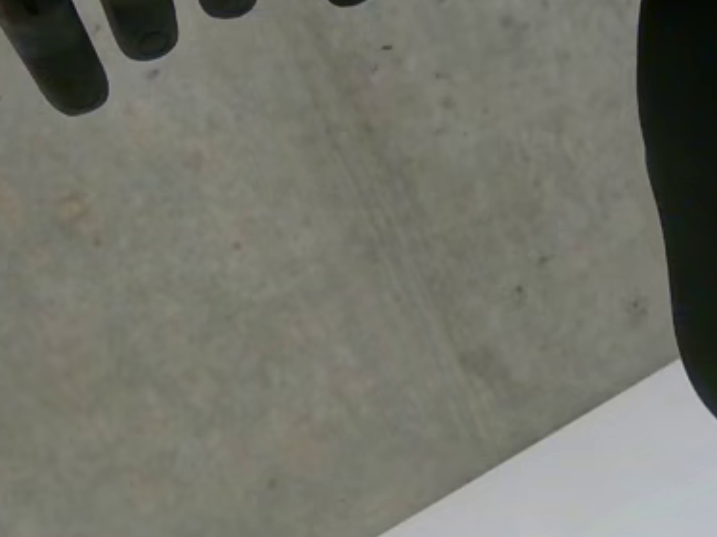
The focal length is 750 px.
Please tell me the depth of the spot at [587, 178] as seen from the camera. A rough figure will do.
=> 776 mm.
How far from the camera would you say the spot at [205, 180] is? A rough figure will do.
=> 691 mm.
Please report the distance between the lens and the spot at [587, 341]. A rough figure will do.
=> 782 mm.
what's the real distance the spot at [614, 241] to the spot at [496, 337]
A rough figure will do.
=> 165 mm.
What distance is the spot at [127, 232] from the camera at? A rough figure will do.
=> 677 mm.
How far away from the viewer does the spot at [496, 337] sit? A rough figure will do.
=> 760 mm.
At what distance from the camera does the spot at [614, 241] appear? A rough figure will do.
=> 785 mm.
